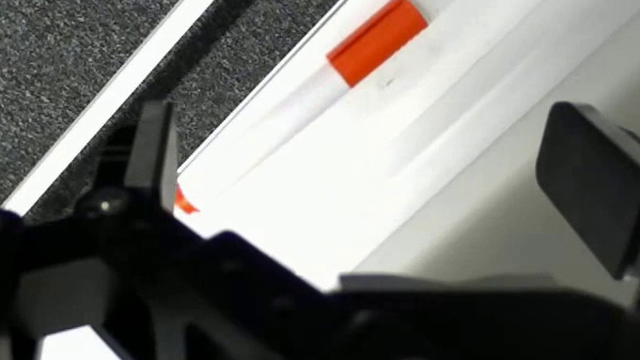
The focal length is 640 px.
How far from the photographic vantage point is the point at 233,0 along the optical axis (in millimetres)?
908

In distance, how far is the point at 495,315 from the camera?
0.10 m

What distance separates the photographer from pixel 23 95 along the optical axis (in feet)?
2.94

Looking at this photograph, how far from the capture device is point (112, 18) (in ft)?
2.88

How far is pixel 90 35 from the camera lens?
88.0 cm

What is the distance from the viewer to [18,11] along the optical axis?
0.84m
